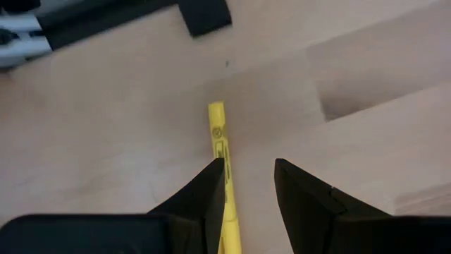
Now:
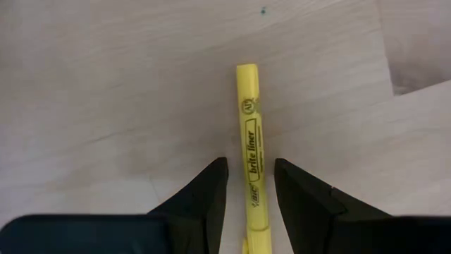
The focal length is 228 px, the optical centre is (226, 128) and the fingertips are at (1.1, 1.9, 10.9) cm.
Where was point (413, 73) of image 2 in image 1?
[339, 105]
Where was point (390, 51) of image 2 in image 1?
[321, 90]
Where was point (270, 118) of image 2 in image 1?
[234, 140]
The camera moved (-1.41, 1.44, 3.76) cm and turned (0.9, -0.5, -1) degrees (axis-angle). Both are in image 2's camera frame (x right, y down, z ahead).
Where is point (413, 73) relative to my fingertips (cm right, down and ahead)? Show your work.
Match in image 1: (339, 105)
Lens distortion: small
With the camera's turn undone = (339, 105) rotated by (-0.9, 0.5, 1) degrees = (342, 111)
Parallax in x = 342 - 413 = -71 px
Pixels from centre = 342 - 226 = 116 px
Depth = (focal length · move right - pixels from centre · move ahead) / parallax = (228 · (-1.41) - 116 · 3.76) / (-71) = (-321.48 - 436.16) / (-71) = -757.64 / (-71) = 10.7 cm
Right of the camera = (x - centre x) · depth / focal length = (413 - 226) · 10.7 / 228 = 8.8 cm
Down from the camera = (y - centre y) · depth / focal length = (73 - 128) · 10.7 / 228 = -2.6 cm
From the fingertips = (right, down, depth) - fingertips = (8.8, -2.6, 10.7) - (1.1, 1.9, 10.9) = (7.7, -4.5, -0.2) cm
Between the fingers? no
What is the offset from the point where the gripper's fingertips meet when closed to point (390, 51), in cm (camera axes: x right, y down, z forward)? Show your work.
Match in image 1: (321, 90)
Lens distortion: small
With the camera's turn undone = (321, 90) rotated by (-0.9, 0.5, 1) degrees = (324, 95)
Parallax in x = 324 - 390 = -66 px
Pixels from centre = 324 - 226 = 98 px
Depth = (focal length · move right - pixels from centre · move ahead) / parallax = (228 · (-1.41) - 98 · 3.76) / (-66) = (-321.48 - 368.48) / (-66) = -689.96 / (-66) = 10.5 cm
Right of the camera = (x - centre x) · depth / focal length = (390 - 226) · 10.5 / 228 = 7.6 cm
Down from the camera = (y - centre y) · depth / focal length = (51 - 128) · 10.5 / 228 = -3.5 cm
From the fingertips = (right, down, depth) - fingertips = (7.6, -3.5, 10.5) - (1.1, 1.9, 10.9) = (6.5, -5.4, -0.4) cm
Between the fingers? no
